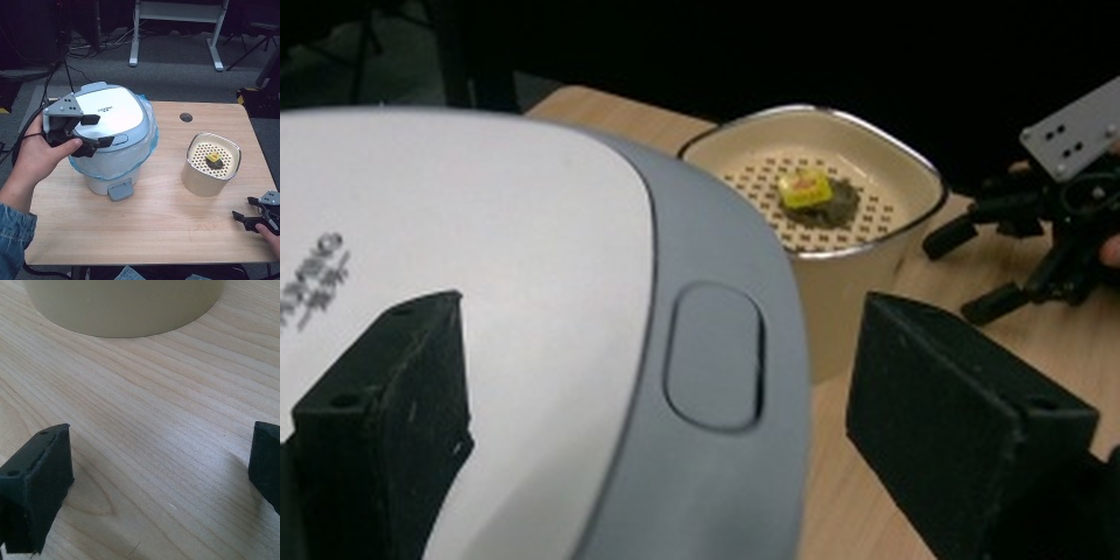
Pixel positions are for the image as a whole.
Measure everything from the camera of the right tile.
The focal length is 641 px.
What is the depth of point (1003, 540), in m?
0.077
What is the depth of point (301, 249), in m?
0.160
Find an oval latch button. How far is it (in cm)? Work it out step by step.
Pixel: (714, 355)
Opposite edges: (667, 352), (760, 361)
Apparent span = √((760 − 667)² + (361 − 352)²) = 93 px
Actual span ≈ 2.0 cm
Distance = focal length × actual span ÷ apparent span = 641 × 2.0 ÷ 93 = 13.8 cm
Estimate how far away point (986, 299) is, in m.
0.455
